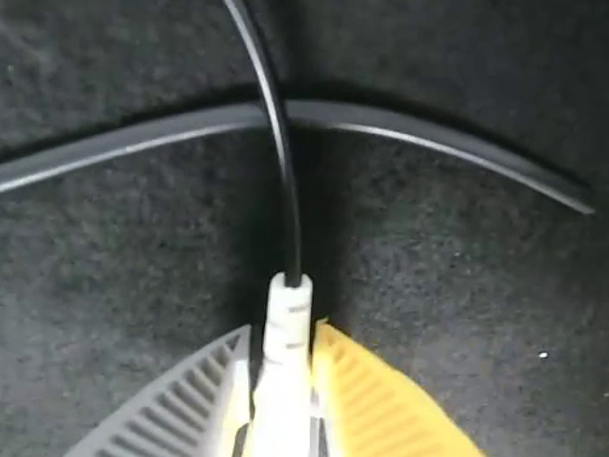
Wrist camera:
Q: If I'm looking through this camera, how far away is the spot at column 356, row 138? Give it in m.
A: 0.110 meters from the camera.
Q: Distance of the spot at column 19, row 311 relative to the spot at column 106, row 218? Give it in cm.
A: About 2.8 centimeters.
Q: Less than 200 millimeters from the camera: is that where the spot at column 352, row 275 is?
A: yes
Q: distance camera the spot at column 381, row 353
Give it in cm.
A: It's 12.8 centimeters away.
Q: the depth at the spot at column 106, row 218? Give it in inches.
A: Its depth is about 4.5 inches.
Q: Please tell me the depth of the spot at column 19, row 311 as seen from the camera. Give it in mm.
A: I'd say 120 millimeters.
